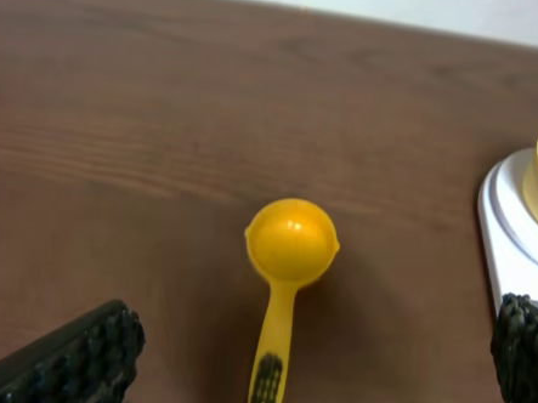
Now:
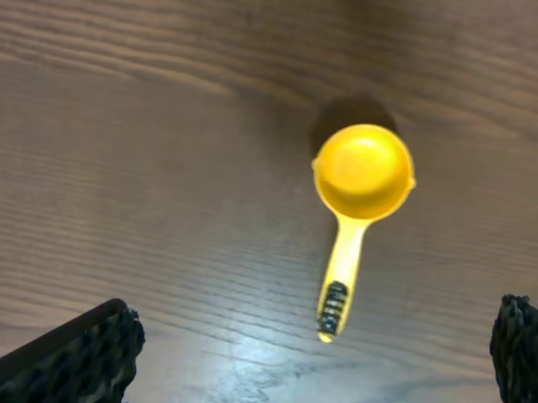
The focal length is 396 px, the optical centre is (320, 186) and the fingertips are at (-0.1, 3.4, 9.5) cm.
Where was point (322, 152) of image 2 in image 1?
[253, 221]
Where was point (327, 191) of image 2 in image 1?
[258, 255]
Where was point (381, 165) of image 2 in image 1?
[308, 231]
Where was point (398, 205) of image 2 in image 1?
[327, 266]
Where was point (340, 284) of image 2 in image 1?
[273, 356]
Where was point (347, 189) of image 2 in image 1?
[278, 253]
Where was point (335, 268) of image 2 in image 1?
[267, 337]
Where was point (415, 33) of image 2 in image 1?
[330, 156]
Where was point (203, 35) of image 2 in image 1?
[155, 156]
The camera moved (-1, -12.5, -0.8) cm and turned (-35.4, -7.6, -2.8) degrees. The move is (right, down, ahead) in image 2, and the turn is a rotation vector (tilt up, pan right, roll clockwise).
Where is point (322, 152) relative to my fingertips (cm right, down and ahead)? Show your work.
In image 1: (253, 221)
Lens distortion: small
With the camera's turn undone = (253, 221) rotated by (35.4, 7.6, 2.8) degrees = (307, -47)
Disparity in y = -47 - 152 = -199 px
Pixels from centre = -47 - 186 = -233 px
Depth = (focal length × move down - pixels from centre × move ahead) / disparity = (396 × (-12.5) - (-233) × (-0.8)) / (-199) = (-4950 - 186.4) / (-199) = -5136.4 / (-199) = 25.8 cm
Right of the camera = (x - centre x) × depth / focal length = (322 - 320) × 25.8 / 396 = 0.1 cm
Down from the camera = (y - centre y) × depth / focal length = (152 - 186) × 25.8 / 396 = -2.2 cm
Offset = (right, down, depth) - fingertips = (0.1, -2.2, 25.8) - (-0.1, 3.4, 9.5) = (0.2, -5.6, 16.3) cm
Would closing now pinch that exact spot? no
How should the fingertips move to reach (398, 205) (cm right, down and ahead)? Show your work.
In image 1: (327, 266)
Lens distortion: small
With the camera's turn undone = (327, 266) rotated by (35.4, 7.6, 2.8) degrees = (386, 11)
Disparity in y = 11 - 205 = -194 px
Pixels from centre = 11 - 186 = -175 px
Depth = (focal length × move down - pixels from centre × move ahead) / disparity = (396 × (-12.5) - (-175) × (-0.8)) / (-194) = (-4950 - 140) / (-194) = -5090 / (-194) = 26.2 cm
Right of the camera = (x - centre x) × depth / focal length = (398 - 320) × 26.2 / 396 = 5.2 cm
Down from the camera = (y - centre y) × depth / focal length = (205 - 186) × 26.2 / 396 = 1.3 cm
Offset = (right, down, depth) - fingertips = (5.2, 1.3, 26.2) - (-0.1, 3.4, 9.5) = (5.3, -2.1, 16.7) cm
Would closing now pinch that exact spot? no
